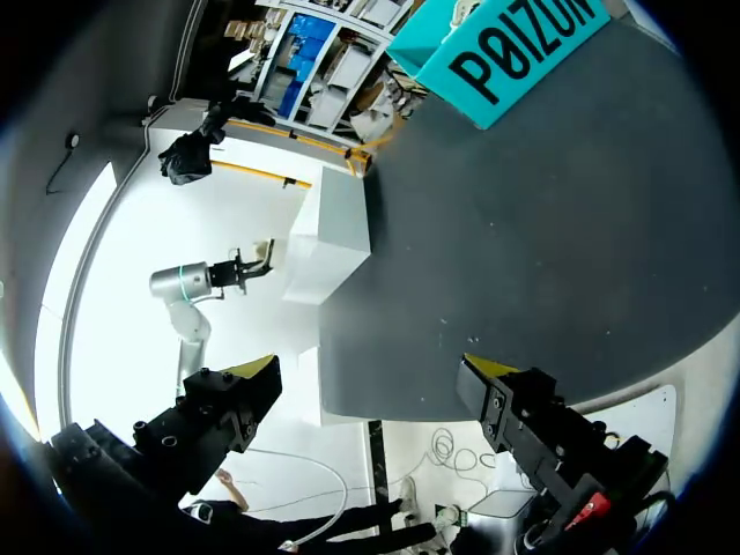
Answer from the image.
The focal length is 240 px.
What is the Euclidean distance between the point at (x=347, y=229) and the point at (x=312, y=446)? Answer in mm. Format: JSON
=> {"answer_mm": 1539}
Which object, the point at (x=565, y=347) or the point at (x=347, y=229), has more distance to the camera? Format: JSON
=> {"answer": "point at (x=347, y=229)"}
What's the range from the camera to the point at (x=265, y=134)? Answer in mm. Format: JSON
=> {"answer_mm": 1975}
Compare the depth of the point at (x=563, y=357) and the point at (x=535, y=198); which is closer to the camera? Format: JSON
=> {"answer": "point at (x=563, y=357)"}
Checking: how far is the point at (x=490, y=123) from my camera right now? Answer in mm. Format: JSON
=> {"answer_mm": 310}
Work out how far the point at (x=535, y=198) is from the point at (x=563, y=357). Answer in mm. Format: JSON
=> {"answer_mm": 194}
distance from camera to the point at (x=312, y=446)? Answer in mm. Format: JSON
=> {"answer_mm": 1346}
